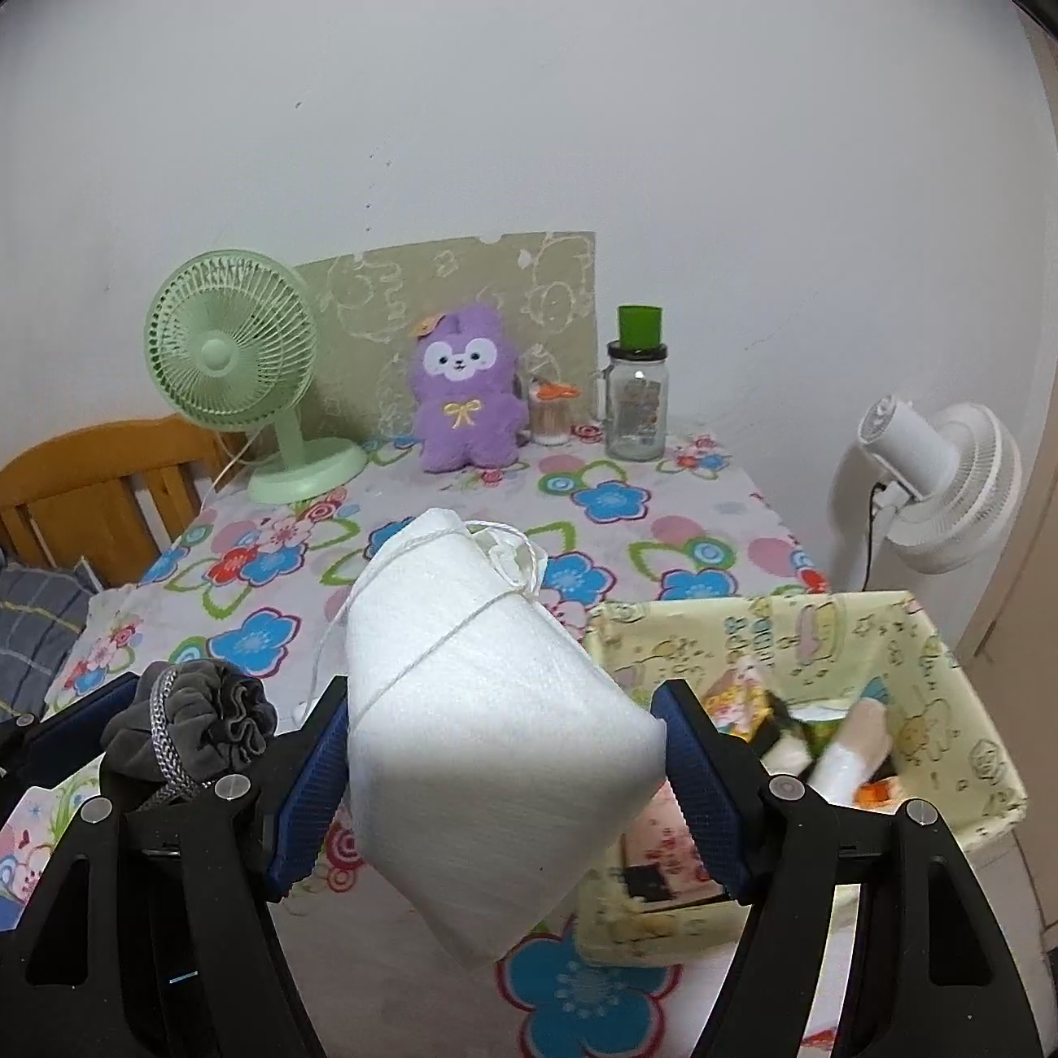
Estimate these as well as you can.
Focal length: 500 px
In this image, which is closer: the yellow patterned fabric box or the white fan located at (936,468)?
The yellow patterned fabric box.
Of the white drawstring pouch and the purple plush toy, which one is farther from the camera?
The purple plush toy.
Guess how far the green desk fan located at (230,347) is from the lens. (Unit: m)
0.428 metres.
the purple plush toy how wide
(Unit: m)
0.123 metres.
